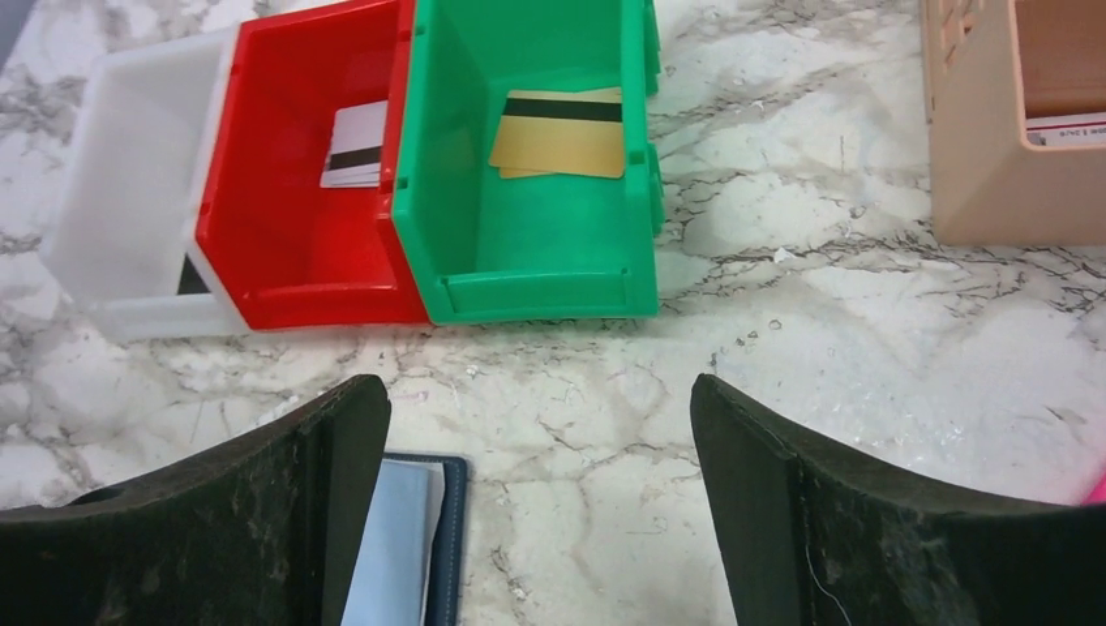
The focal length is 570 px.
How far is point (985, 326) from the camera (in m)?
0.257
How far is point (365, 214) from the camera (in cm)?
36.8
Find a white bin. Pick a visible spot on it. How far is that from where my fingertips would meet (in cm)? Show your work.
Where the fingertips would meet: pixel (536, 388), depth ≈ 14.9 cm
White bin: pixel (116, 238), depth ≈ 36.9 cm
Forward = object depth - fingertip depth = 36.9 - 14.9 = 22.0 cm
Right of the fingertips ≈ -28.4 cm
Down from the fingertips ≈ -7.0 cm
Total distance = √(forward² + right² + down²) = √(22.0² + (-28.4)² + (-7.0)²) = 36.6 cm
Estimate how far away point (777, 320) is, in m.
0.284
